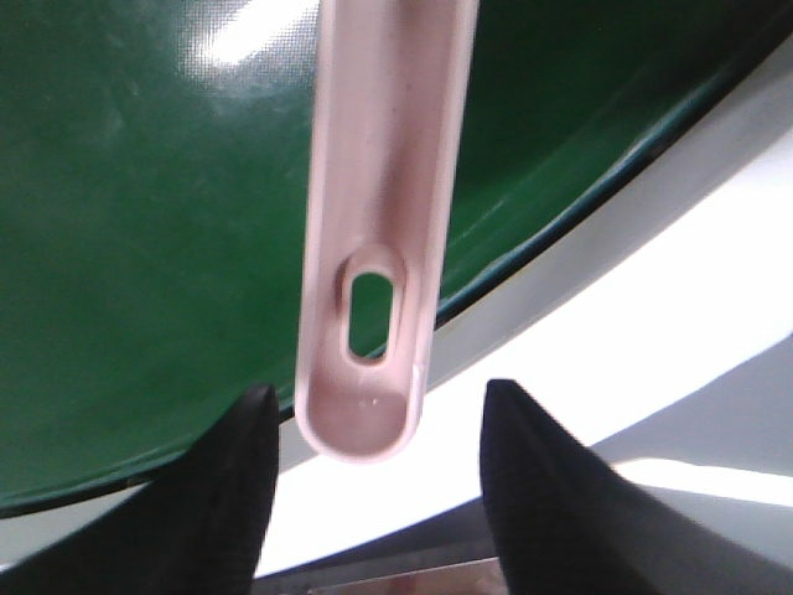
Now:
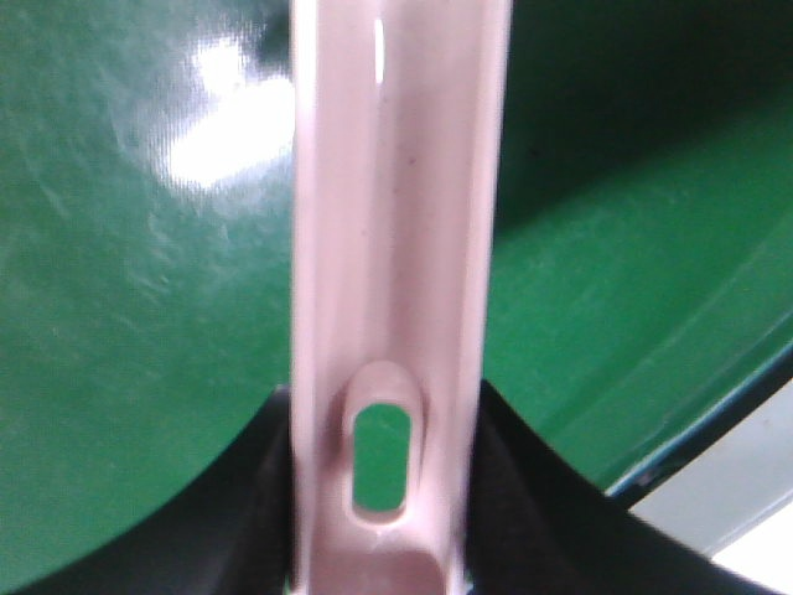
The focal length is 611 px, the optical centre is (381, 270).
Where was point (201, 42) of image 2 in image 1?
out of view
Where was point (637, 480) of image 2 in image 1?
[649, 153]
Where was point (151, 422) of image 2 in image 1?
[87, 36]
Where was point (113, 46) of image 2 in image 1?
out of view
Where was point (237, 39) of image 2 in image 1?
out of view
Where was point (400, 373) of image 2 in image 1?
moved
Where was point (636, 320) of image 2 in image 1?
out of view
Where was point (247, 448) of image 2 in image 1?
on the gripper
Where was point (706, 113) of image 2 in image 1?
out of view
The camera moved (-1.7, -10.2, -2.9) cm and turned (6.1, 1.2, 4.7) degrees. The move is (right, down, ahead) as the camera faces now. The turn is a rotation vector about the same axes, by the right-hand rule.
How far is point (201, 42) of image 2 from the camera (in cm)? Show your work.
Same point in image 1: out of view, so can't triangulate
Depth ≈ 15.8 cm
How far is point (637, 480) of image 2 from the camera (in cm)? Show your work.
Same point in image 1: (649, 153)
Lens distortion: small
With the camera's turn undone = (649, 153) rotated by (-6.1, -1.2, -4.7) degrees = (622, 200)
Shift in y = 200 − 480 = -280 px
Pixels from centre = 200 − 270 = -70 px
Depth = (focal length × move down − pixels from centre × move ahead) / shift = (611 × (-10.2) − (-70) × (-2.9)) / (-280) = (-6232.2 − 203) / (-280) = -6435.2 / (-280) = 23.0 cm
